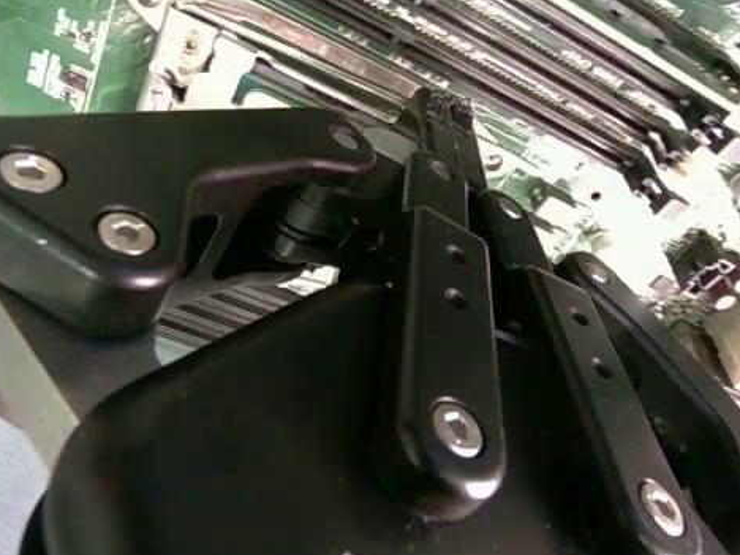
| the surface at [687, 38] distance from viewpoint | 13.7 centimetres |
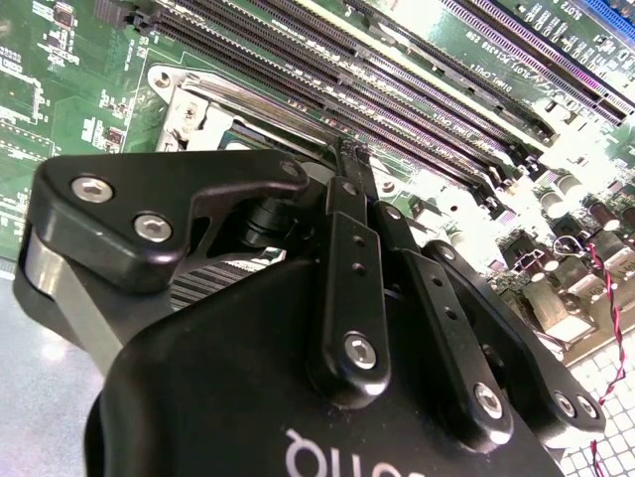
| the surface at [526, 64] distance from viewpoint | 12.8 centimetres |
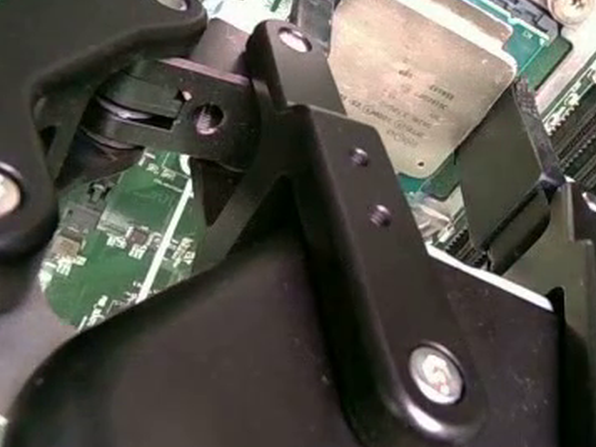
| the surface at [107, 227] distance from viewpoint | 18.9 centimetres |
